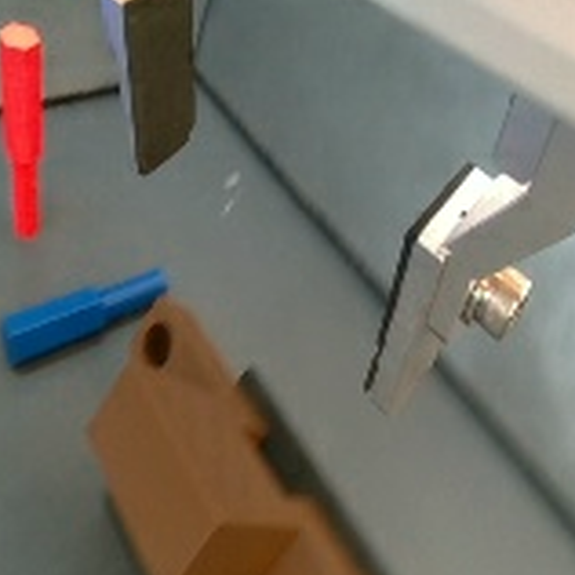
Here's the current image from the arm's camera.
I want to know how far the point at column 460, row 103 is from the camera. Answer in a sentence.
By my estimate, the point at column 460, row 103 is 43.9 centimetres from the camera.
I want to know how far the blue peg located at column 81, row 322 is from the camera. Answer in a sentence.
By my estimate, the blue peg located at column 81, row 322 is 31.6 centimetres from the camera.
I want to know how far the red peg located at column 23, row 129 is from the camera. Answer in a sentence.
By my estimate, the red peg located at column 23, row 129 is 32.4 centimetres from the camera.
I want to know how far the point at column 325, row 300 is from the camera. Answer in a sentence.
By my estimate, the point at column 325, row 300 is 41.2 centimetres from the camera.
I want to know how far the point at column 70, row 231 is from the camera. Answer in a sentence.
By my estimate, the point at column 70, row 231 is 38.0 centimetres from the camera.
I want to know how far the point at column 533, row 467 is from the camera. Answer in a sentence.
By my estimate, the point at column 533, row 467 is 36.2 centimetres from the camera.
